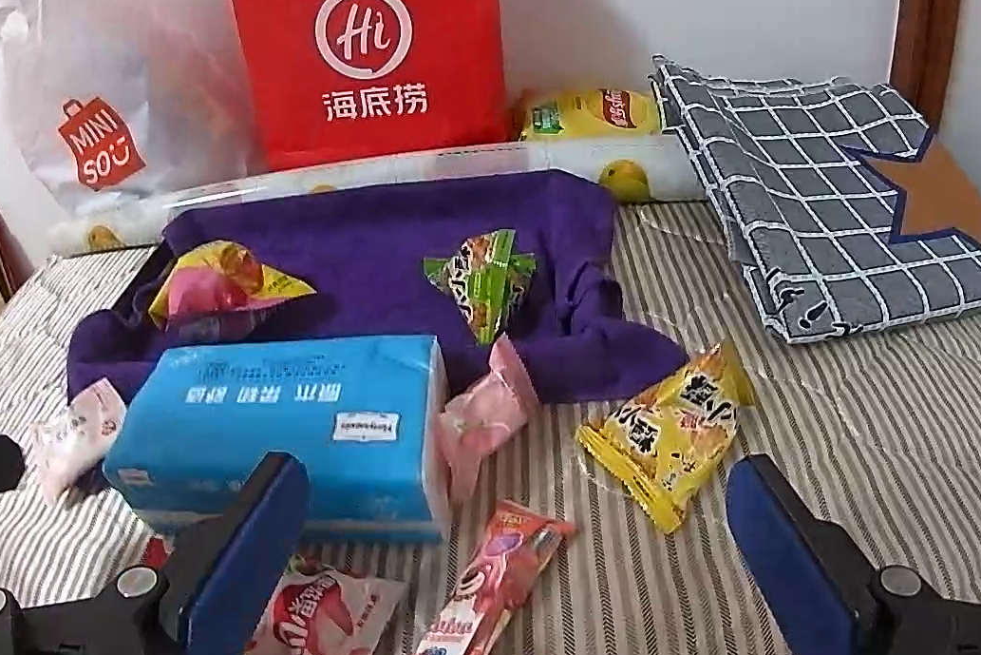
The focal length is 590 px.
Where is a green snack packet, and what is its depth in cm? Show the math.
Location: (487, 279)
Opposite edges: (456, 302), (518, 253)
Span in the image = sqrt((518 - 456)^2 + (302 - 253)^2) = 79 px
Physical span: about 4.7 cm
Depth = focal length * physical span / span in the image = 590 * 4.7 / 79 = 35.1 cm
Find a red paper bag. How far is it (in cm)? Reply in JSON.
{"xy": [366, 4], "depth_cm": 42.3}
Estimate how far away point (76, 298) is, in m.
0.431
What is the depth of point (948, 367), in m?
0.303
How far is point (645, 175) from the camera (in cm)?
46.3
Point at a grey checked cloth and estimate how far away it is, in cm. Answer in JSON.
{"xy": [809, 222], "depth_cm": 37.6}
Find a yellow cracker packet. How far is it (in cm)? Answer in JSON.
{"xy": [667, 441], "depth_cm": 24.8}
